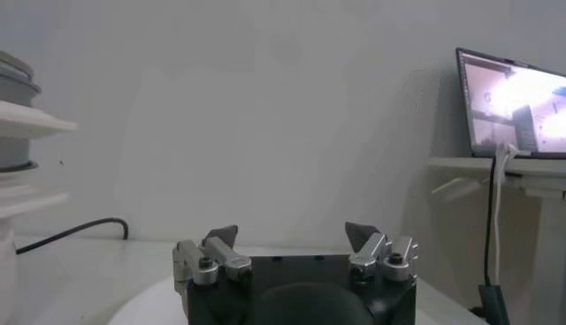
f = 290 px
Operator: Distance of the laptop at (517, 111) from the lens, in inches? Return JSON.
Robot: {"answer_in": 26.1}
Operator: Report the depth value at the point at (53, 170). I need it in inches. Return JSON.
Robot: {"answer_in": 20.2}
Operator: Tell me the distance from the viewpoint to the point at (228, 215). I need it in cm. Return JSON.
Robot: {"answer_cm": 58.4}
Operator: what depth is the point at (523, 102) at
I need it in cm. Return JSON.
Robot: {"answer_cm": 67.7}
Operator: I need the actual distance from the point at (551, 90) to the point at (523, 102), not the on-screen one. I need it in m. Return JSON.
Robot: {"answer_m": 0.119}
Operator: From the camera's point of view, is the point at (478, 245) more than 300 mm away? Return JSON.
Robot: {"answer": true}
